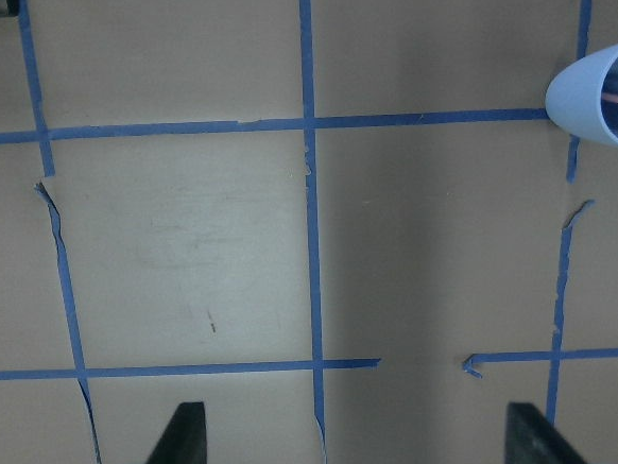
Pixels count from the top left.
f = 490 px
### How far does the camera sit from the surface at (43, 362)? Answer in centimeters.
49.7

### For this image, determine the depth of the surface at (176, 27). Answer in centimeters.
42.4

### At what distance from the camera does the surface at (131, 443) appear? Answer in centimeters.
51.7

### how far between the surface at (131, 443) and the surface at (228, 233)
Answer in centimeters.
25.4

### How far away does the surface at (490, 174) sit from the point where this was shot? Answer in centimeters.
45.1

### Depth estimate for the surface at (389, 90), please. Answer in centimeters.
43.5

